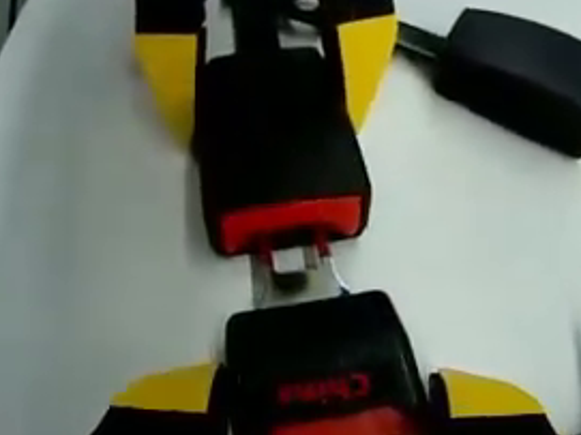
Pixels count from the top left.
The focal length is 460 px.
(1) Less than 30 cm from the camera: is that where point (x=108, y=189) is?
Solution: yes
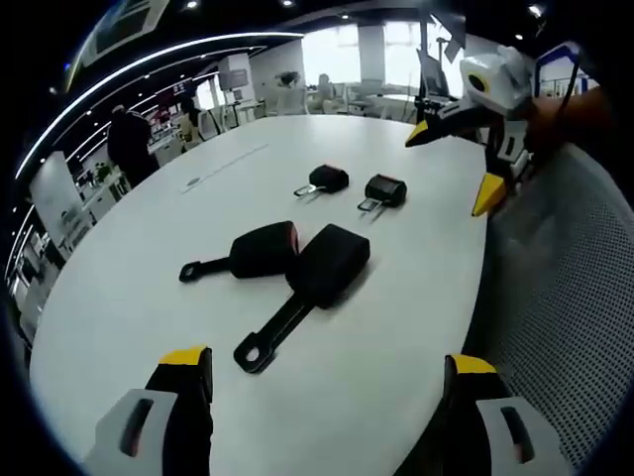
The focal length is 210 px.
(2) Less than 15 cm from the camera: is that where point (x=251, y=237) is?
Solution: no
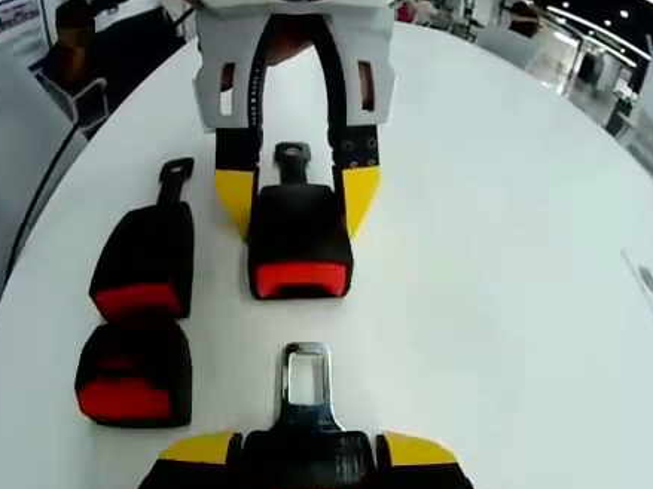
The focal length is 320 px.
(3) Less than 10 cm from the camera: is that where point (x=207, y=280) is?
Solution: no
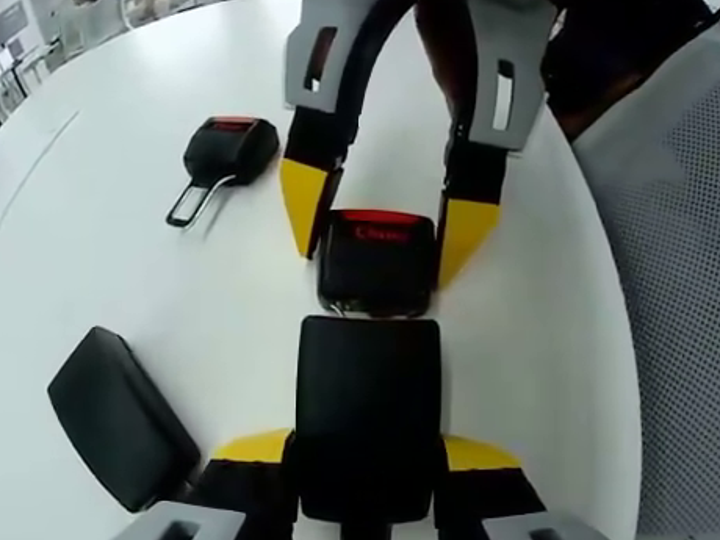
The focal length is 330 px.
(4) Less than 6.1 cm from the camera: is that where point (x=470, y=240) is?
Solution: no
